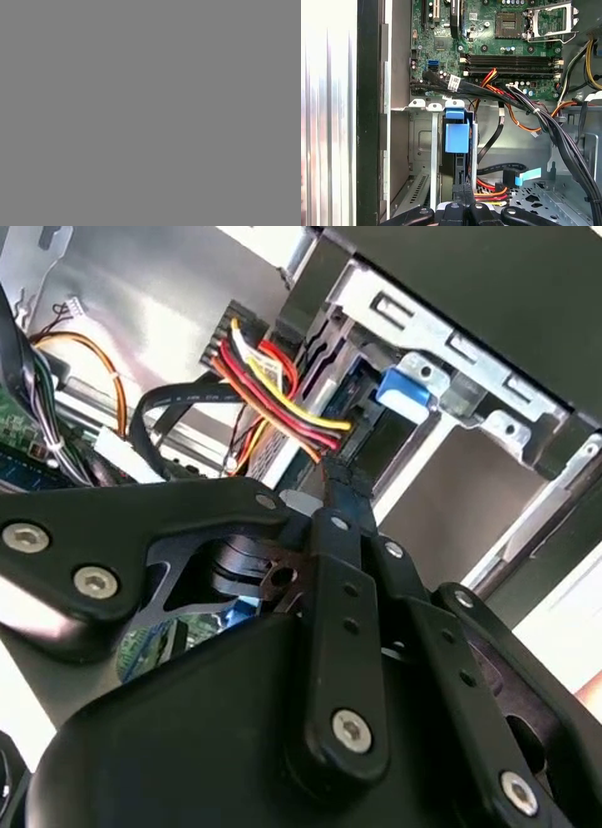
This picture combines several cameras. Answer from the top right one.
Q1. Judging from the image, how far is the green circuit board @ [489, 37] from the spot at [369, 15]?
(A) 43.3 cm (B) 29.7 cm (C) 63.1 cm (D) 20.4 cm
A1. (D) 20.4 cm

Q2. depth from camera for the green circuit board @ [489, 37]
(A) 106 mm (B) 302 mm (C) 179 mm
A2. (B) 302 mm

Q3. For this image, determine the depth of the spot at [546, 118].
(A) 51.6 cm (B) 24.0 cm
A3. (B) 24.0 cm

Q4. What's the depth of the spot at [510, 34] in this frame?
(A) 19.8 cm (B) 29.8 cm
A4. (B) 29.8 cm

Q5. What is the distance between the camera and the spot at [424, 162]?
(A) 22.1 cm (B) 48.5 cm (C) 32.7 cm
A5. (C) 32.7 cm

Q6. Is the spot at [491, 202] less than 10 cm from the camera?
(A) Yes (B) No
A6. (B) No

